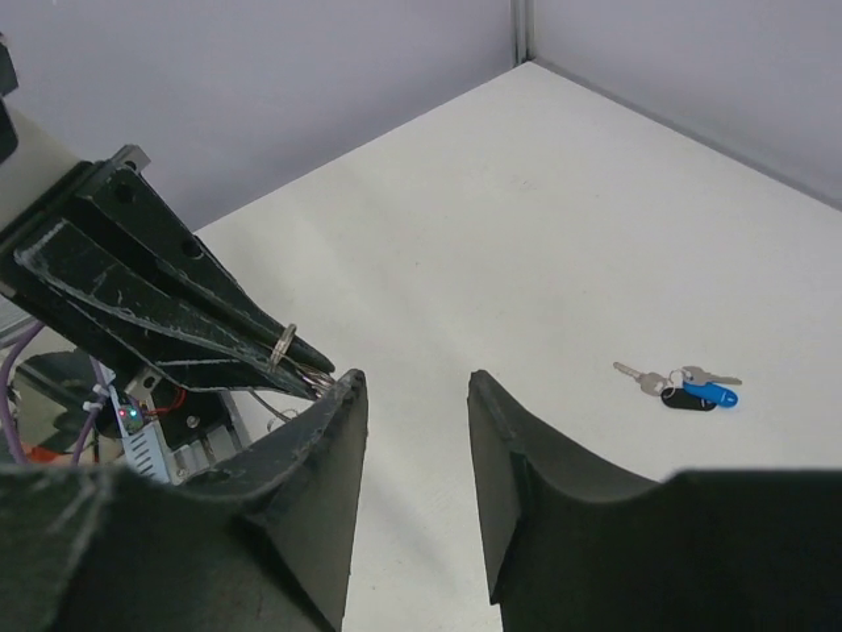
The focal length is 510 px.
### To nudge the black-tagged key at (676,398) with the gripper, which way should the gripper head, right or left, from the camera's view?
right

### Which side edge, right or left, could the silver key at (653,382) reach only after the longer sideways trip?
left

